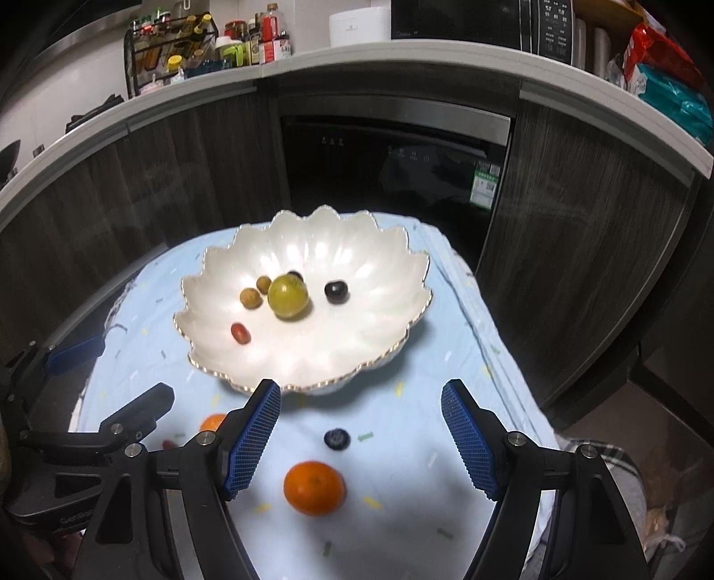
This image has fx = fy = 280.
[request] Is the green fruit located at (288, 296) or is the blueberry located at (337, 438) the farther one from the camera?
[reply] The green fruit.
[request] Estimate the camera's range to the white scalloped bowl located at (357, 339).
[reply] 29.3 centimetres.
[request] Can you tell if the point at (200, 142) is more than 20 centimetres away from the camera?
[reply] Yes.
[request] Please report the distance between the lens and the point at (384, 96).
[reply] 40.7 centimetres.
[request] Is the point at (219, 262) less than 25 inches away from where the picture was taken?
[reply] Yes.
